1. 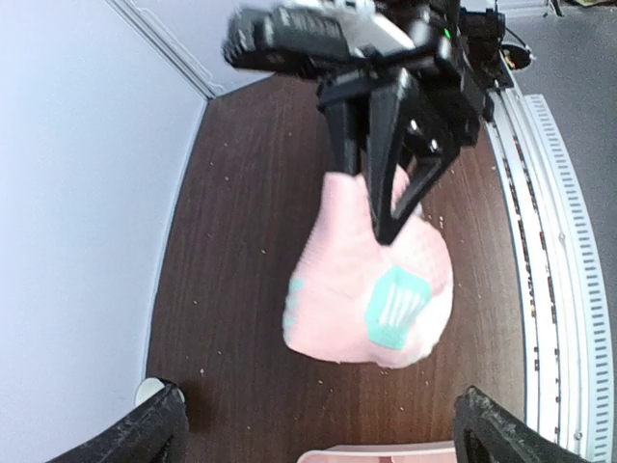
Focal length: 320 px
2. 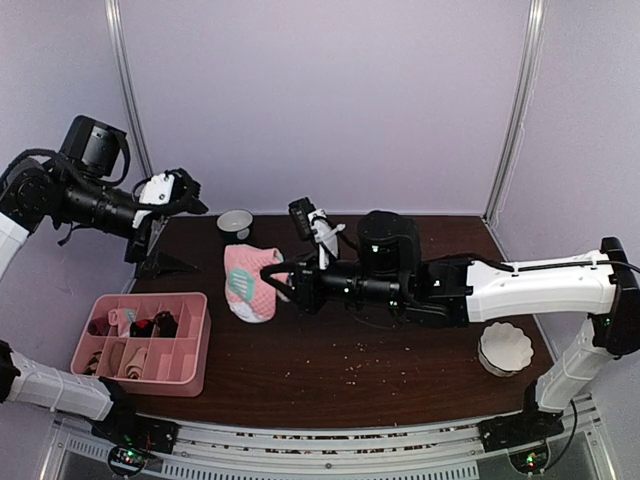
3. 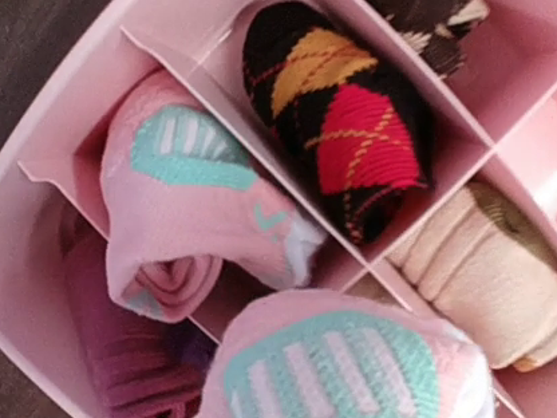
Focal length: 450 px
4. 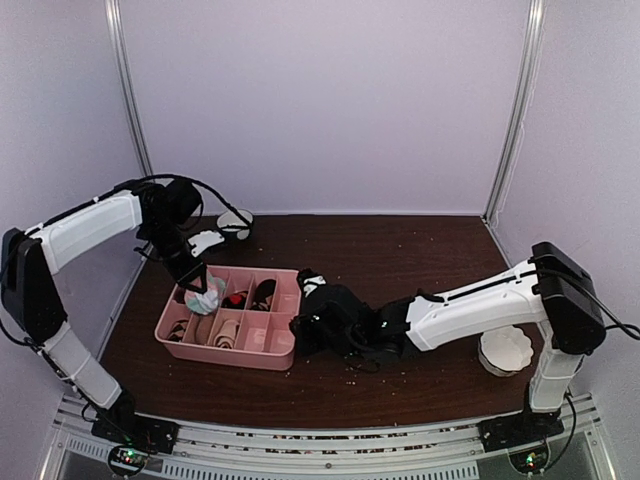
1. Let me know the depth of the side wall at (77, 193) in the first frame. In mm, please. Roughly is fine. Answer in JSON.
{"result_mm": 538}
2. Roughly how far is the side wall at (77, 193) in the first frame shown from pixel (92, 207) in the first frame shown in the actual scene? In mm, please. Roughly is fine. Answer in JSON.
{"result_mm": 45}
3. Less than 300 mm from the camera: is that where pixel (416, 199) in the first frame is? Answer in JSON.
{"result": true}
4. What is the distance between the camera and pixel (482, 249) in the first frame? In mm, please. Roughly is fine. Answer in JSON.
{"result_mm": 424}
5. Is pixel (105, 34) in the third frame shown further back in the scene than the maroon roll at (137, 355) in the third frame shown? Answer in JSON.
{"result": false}
